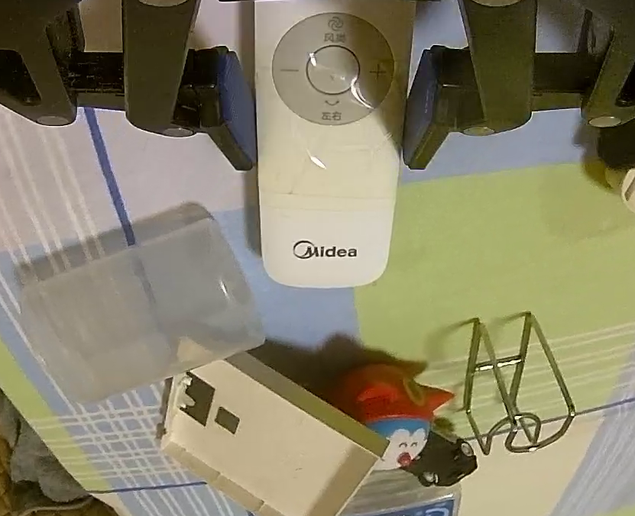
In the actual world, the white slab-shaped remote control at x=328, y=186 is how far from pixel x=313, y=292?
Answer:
about 8cm
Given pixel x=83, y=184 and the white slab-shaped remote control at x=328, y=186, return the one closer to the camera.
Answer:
the white slab-shaped remote control at x=328, y=186
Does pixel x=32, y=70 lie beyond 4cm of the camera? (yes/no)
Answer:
yes
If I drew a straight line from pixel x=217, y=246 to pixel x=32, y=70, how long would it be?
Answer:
about 12cm
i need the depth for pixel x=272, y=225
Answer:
about 16cm
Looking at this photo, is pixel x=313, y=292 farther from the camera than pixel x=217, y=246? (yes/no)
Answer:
yes
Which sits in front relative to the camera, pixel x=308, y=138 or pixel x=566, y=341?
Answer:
pixel x=308, y=138
